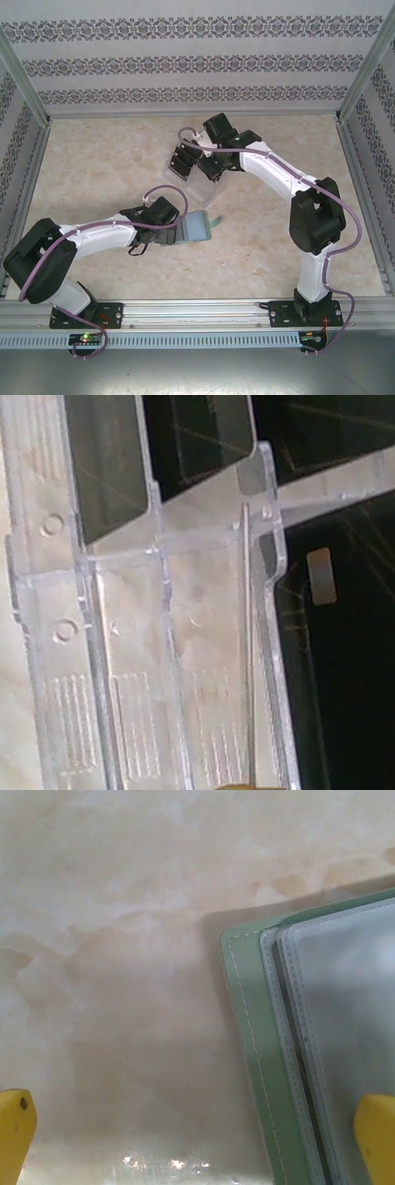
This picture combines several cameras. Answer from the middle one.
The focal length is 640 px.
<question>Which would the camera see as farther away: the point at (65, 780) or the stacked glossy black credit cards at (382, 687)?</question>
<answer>The point at (65, 780) is further away.</answer>
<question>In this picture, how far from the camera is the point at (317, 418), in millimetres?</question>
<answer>The point at (317, 418) sits about 127 mm away.</answer>
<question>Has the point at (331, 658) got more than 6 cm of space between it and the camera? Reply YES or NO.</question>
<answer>YES</answer>
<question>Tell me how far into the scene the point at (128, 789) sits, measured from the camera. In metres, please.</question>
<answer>It's 0.219 m away.</answer>
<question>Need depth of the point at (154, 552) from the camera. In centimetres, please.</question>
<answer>It's about 22.1 cm away.</answer>
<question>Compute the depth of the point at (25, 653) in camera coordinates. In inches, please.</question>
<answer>8.8 in or so.</answer>
